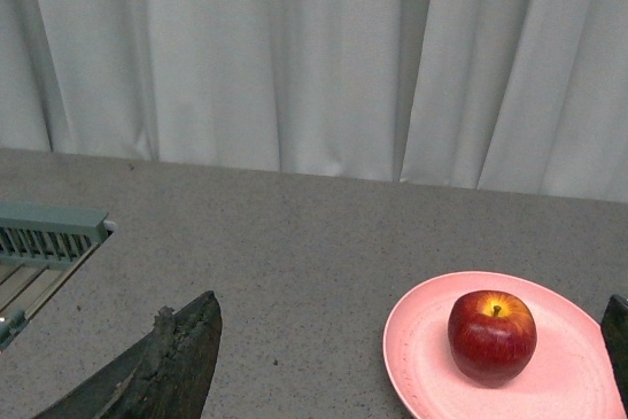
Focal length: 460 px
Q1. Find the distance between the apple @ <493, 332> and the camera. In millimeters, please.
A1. Roughly 385 millimeters from the viewpoint.

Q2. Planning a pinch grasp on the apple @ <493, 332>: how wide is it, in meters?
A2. roughly 0.075 meters

